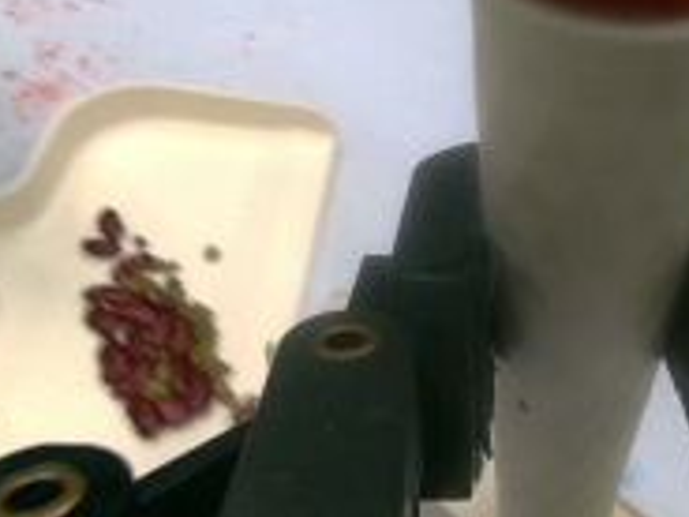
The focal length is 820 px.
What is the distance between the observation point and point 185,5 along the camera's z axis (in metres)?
0.433

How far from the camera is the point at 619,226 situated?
7.3 centimetres

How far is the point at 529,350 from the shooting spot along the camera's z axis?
91mm

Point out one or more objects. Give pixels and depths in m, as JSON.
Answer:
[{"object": "beans", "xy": [155, 339], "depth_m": 0.289}, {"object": "dustpan", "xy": [117, 252], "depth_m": 0.316}]

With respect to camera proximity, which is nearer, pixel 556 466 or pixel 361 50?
pixel 556 466

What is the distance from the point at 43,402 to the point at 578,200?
0.236m

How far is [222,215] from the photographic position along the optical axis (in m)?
0.331

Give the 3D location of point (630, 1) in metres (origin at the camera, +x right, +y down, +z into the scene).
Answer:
(0.021, -0.019, 0.055)

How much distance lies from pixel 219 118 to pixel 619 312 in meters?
0.300

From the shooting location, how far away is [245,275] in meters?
0.311

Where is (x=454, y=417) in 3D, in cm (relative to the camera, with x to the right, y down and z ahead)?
(1.1, 1.5, 7.9)

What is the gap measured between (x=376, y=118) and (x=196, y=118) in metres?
0.078

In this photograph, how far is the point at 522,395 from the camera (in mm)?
97

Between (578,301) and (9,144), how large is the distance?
12.64 inches

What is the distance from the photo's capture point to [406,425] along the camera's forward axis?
0.063m

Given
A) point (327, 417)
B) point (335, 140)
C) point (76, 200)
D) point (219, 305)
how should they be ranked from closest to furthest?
point (327, 417), point (219, 305), point (76, 200), point (335, 140)

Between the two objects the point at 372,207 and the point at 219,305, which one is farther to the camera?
the point at 372,207

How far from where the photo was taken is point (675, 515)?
0.245 meters
